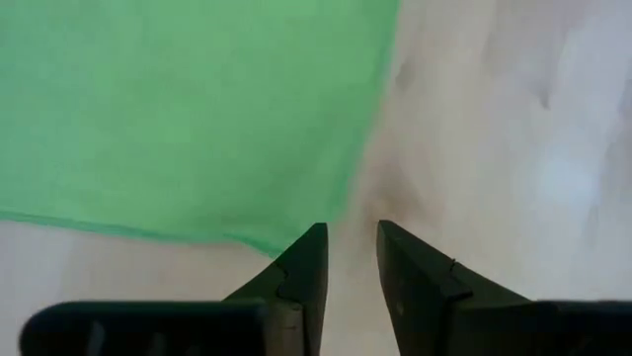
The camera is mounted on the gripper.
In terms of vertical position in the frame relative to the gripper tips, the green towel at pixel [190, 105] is further up.
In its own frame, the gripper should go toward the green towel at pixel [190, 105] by 7 centimetres left and 4 centimetres up.
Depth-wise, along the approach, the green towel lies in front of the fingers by 6 centimetres.
